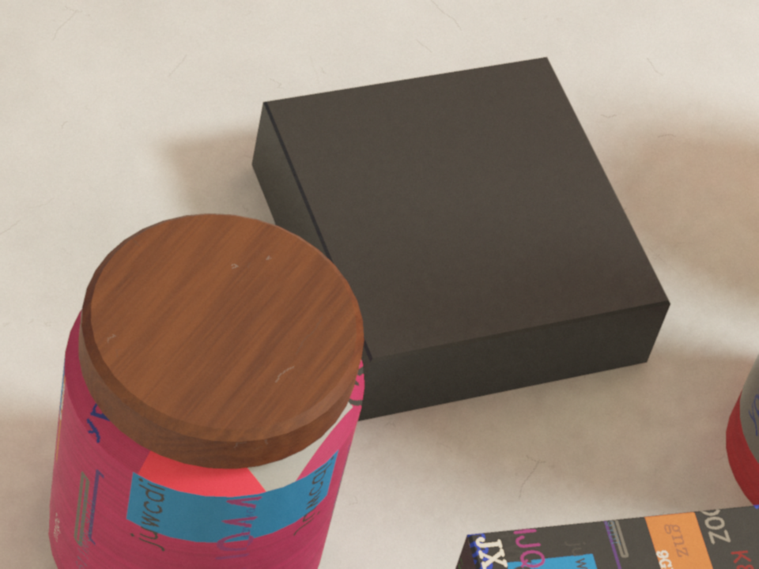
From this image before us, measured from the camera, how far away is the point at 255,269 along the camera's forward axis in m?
0.586

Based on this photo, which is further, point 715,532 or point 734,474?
point 734,474

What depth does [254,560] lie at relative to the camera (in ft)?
1.959

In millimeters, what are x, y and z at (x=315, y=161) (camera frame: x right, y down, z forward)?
(-18, -34, 697)

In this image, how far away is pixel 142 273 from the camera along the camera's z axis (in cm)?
58.0

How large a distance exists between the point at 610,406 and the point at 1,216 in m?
0.177

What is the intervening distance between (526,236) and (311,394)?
0.468 feet

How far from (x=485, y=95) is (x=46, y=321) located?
0.463 feet

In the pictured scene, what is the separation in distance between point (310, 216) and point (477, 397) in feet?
0.221

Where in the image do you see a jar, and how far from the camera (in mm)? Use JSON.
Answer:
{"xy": [205, 401], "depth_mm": 561}

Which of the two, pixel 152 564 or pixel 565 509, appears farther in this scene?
pixel 565 509

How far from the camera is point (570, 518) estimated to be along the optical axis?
2.210ft

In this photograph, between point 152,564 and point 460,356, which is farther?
point 460,356

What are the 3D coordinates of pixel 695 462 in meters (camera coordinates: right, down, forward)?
(0.086, 0.049, 0.691)

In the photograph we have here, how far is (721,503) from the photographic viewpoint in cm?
68.4

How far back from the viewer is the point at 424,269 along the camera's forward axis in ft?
2.231

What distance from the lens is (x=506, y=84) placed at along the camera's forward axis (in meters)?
0.726

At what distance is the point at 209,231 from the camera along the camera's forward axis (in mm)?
590
